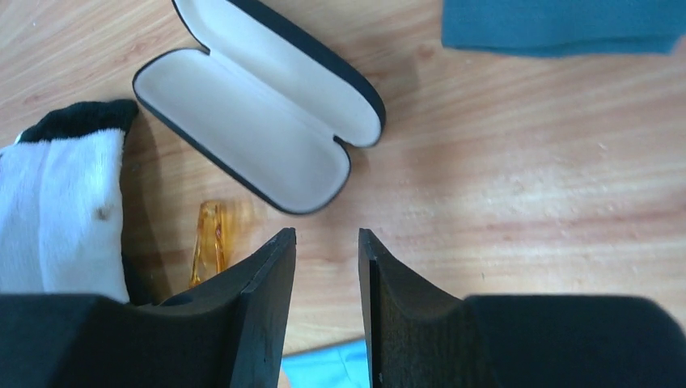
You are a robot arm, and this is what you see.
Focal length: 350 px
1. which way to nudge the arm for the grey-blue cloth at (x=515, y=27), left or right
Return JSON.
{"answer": "right"}
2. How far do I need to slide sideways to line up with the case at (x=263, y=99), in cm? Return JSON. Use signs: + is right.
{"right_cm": -4.7}
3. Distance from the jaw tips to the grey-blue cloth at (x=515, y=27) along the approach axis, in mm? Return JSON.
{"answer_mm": 101}
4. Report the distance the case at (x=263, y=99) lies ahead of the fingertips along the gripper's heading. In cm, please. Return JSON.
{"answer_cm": 11.9}
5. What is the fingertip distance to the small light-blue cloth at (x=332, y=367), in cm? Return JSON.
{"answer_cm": 16.7}
